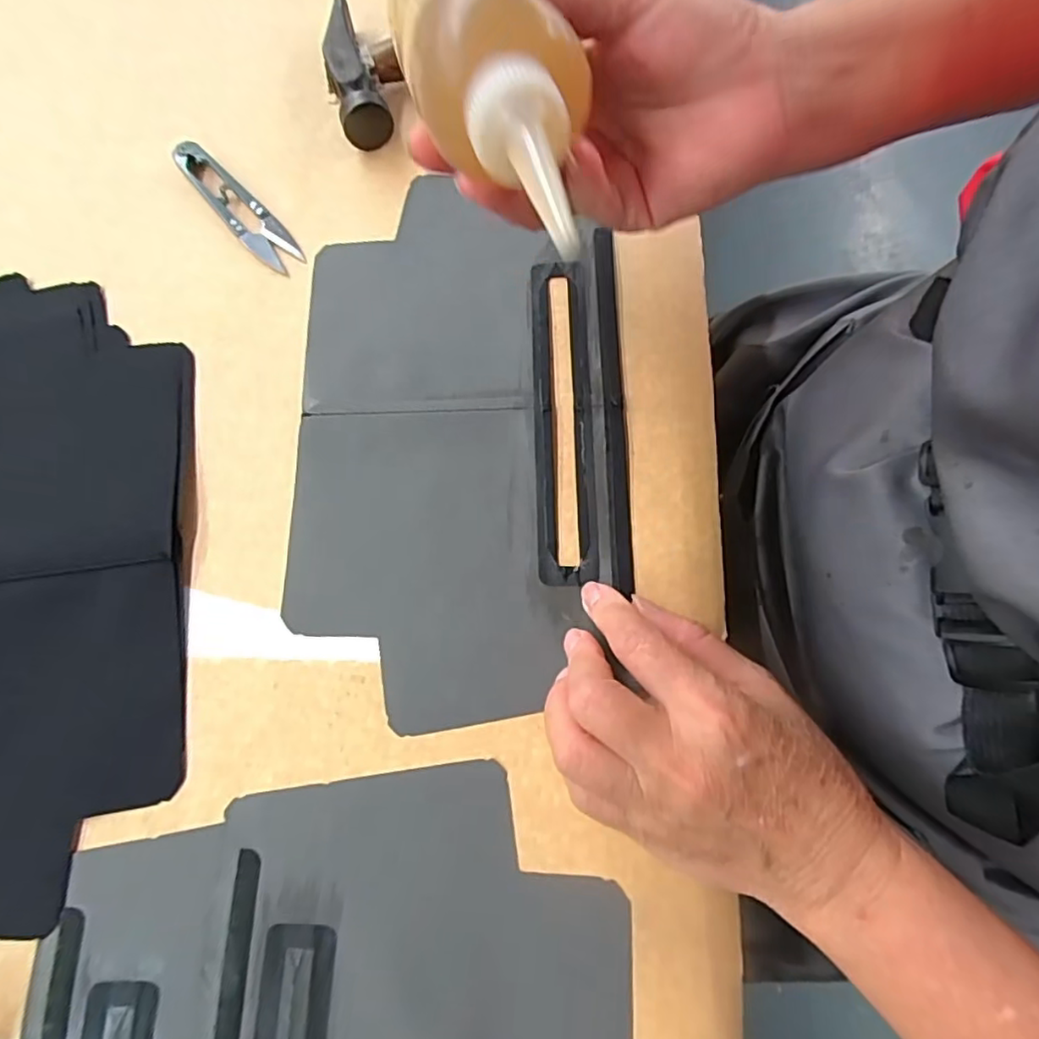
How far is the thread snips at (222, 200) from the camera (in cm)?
34.9
